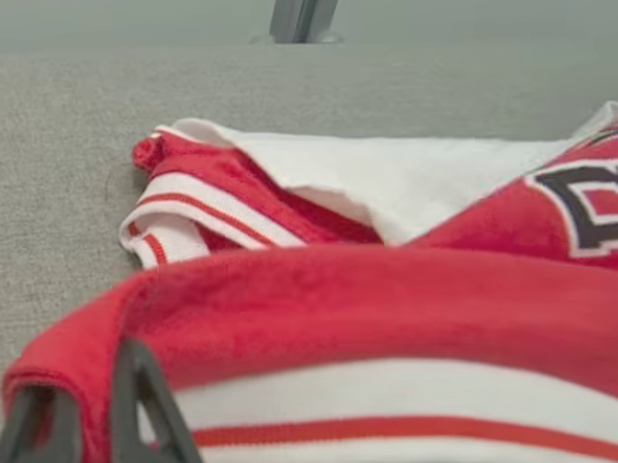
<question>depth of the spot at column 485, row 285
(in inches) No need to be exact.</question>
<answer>Estimated at 6 inches.</answer>
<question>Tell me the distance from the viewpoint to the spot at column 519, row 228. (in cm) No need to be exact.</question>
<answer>The camera is 18 centimetres from the spot at column 519, row 228.</answer>
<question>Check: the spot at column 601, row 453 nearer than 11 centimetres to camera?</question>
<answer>no</answer>
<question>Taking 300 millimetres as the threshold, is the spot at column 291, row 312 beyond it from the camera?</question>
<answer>no</answer>
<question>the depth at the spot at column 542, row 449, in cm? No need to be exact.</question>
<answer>Close to 15 centimetres.</answer>
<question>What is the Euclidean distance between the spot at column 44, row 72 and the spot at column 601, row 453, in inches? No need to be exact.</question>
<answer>11 inches</answer>
